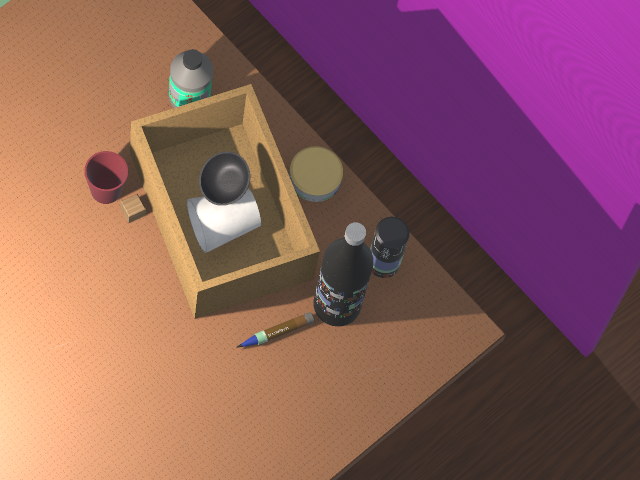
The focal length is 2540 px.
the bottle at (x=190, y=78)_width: 0.06 meters
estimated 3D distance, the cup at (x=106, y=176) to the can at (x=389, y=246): 0.48 meters
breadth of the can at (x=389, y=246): 0.05 meters
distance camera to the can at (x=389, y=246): 3.90 meters
